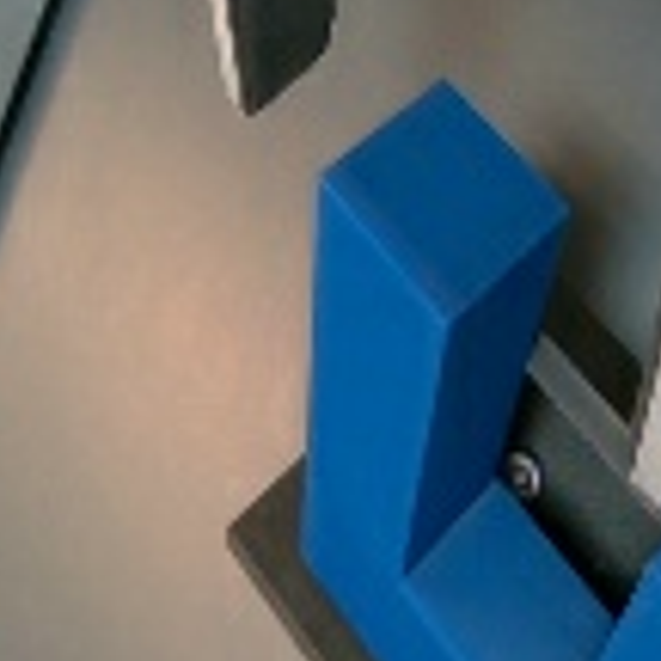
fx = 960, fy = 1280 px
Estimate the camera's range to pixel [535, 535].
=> Roughly 20.3 centimeters from the viewpoint.
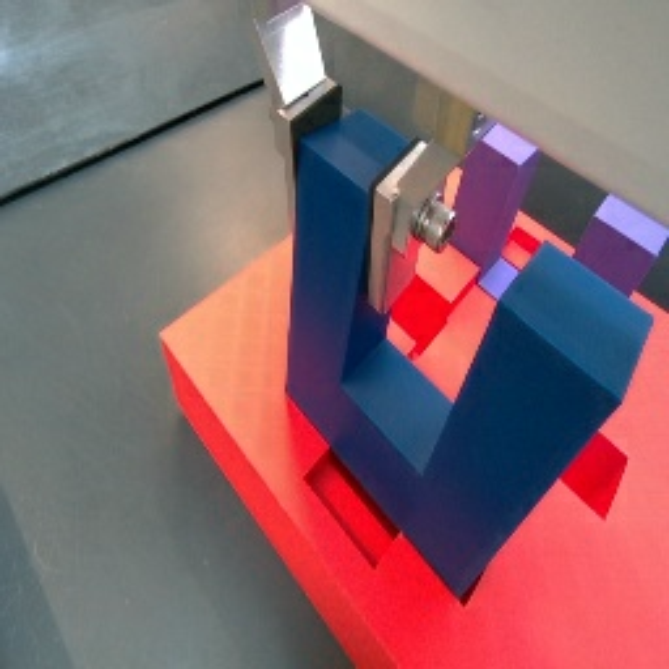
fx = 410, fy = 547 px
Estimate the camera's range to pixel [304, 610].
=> Roughly 20.0 centimeters from the viewpoint.
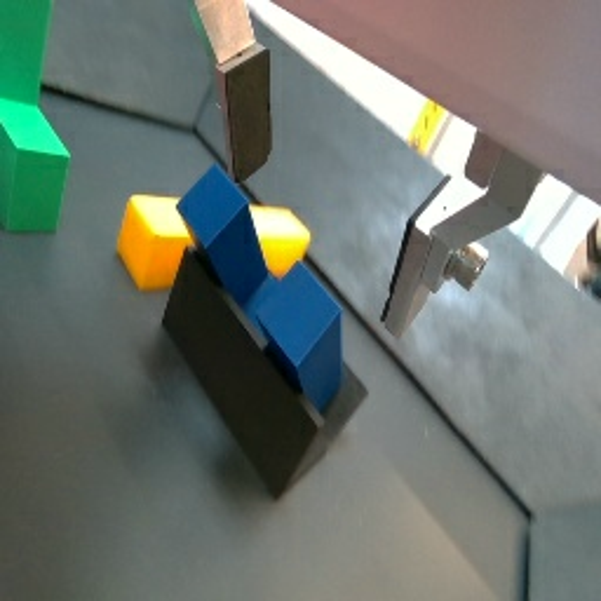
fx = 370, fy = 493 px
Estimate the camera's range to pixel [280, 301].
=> Roughly 17.8 centimeters from the viewpoint.
